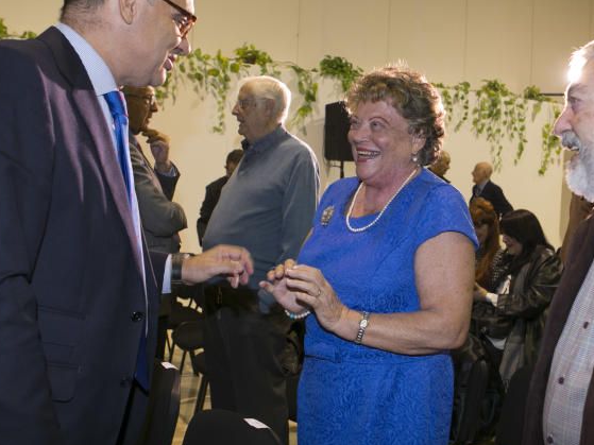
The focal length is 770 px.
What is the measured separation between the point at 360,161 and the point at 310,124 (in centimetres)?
548

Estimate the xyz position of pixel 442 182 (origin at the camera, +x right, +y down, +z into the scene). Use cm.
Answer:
(45, -13, 235)

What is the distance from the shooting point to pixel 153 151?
5.22 m

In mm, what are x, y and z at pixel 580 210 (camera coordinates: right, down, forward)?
(1579, -64, 4153)

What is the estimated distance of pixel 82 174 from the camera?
148 centimetres

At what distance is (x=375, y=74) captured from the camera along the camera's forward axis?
2.42 metres

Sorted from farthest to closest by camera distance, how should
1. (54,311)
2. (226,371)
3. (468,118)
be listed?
(468,118)
(226,371)
(54,311)

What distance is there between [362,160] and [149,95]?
6.39ft

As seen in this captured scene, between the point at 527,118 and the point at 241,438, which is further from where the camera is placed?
the point at 527,118

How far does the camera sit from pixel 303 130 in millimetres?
7763

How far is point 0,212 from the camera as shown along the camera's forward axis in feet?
4.46

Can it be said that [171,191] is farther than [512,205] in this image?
No

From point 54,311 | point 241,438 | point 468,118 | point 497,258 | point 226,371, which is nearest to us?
point 54,311

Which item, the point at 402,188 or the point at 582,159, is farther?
the point at 402,188

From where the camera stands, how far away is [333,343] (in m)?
2.27

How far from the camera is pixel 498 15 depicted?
9.71m

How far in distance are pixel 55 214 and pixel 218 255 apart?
0.76 metres

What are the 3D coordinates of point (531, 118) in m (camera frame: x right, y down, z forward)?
(2.96, -1.31, 9.43)

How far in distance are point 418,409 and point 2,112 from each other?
1.39m

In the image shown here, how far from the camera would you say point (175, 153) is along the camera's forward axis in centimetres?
699

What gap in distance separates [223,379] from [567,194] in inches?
296

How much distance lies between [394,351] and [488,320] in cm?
221

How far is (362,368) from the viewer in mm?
2220
